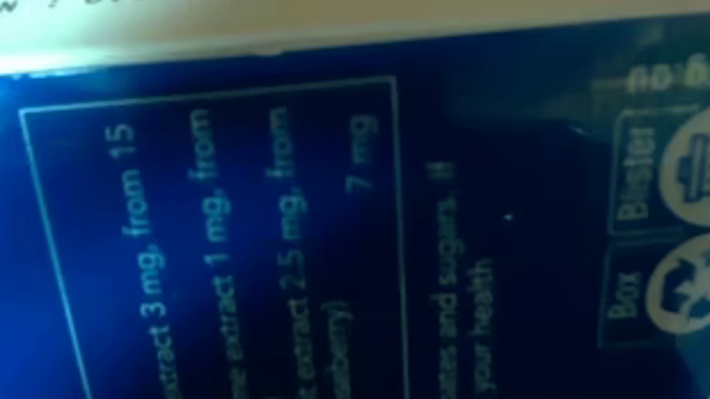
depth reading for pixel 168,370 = 2 in
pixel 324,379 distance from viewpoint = 2 in
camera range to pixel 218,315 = 2 in
